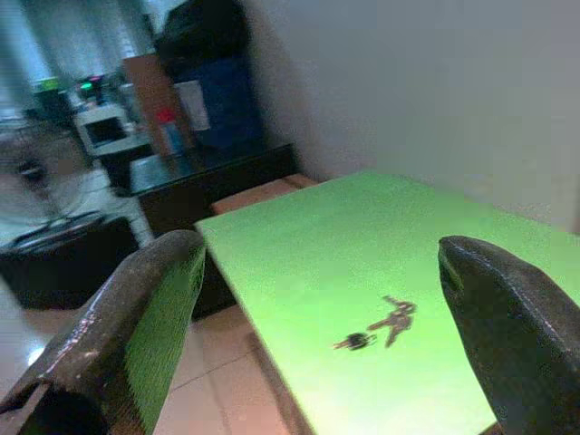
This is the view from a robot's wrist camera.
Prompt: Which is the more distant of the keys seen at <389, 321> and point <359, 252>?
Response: Point <359, 252>

